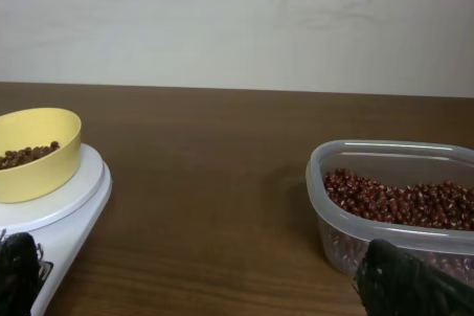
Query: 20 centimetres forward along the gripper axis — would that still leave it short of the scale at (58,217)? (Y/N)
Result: N
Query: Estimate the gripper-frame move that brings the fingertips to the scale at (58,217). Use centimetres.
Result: 13.2 centimetres to the left, 12.8 centimetres down, 17.1 centimetres forward
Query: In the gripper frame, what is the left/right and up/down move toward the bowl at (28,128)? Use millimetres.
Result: 198 millimetres to the left, 85 millimetres down
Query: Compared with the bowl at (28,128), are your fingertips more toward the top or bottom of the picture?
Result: Bottom
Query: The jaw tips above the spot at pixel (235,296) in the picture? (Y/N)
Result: Y
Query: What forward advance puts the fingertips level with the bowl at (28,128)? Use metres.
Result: Around 0.272 metres
